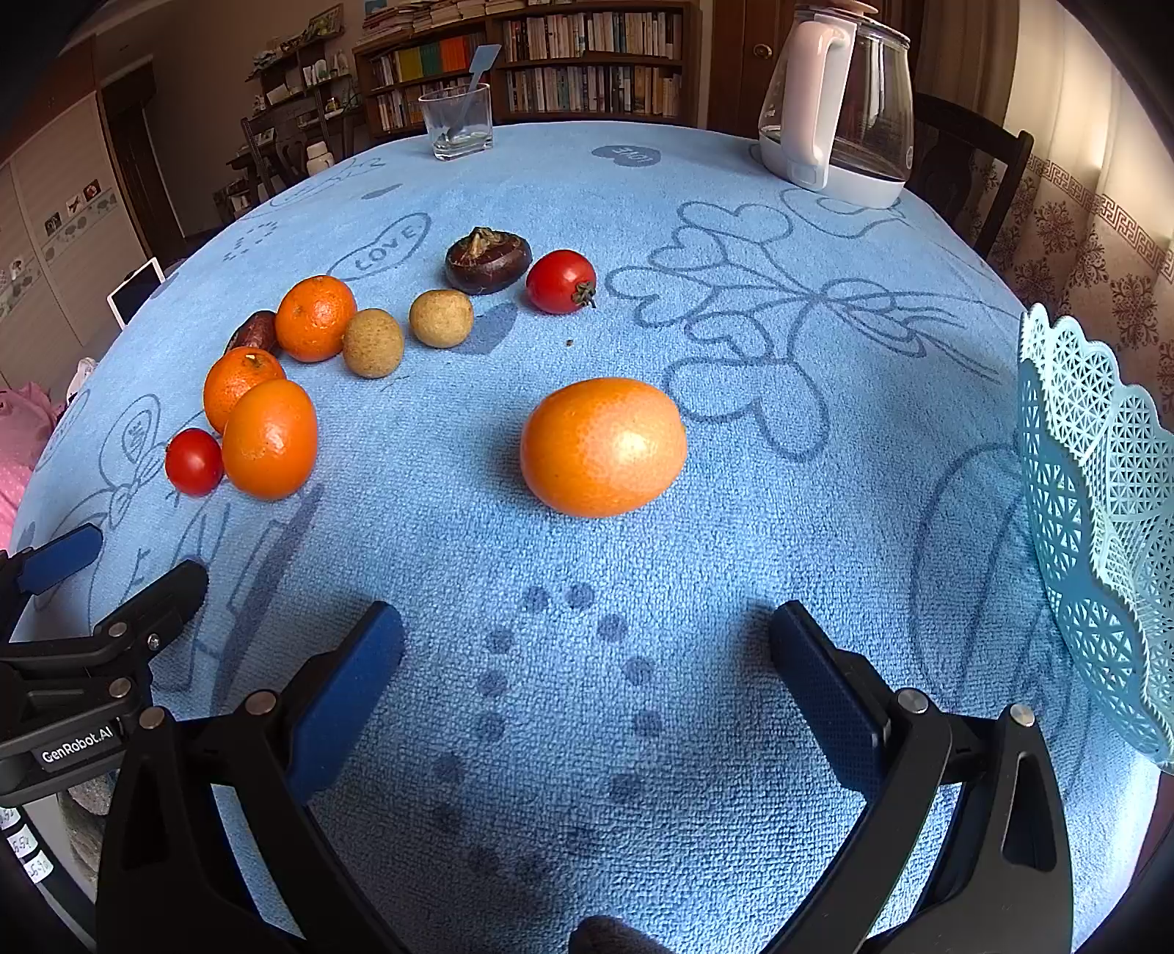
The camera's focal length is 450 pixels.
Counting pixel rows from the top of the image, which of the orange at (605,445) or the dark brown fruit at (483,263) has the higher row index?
The orange.
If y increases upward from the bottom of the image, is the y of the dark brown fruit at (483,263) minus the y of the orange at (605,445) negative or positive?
Positive.
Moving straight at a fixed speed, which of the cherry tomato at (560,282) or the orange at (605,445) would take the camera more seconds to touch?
The cherry tomato.
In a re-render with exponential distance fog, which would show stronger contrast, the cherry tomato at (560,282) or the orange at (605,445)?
The orange.
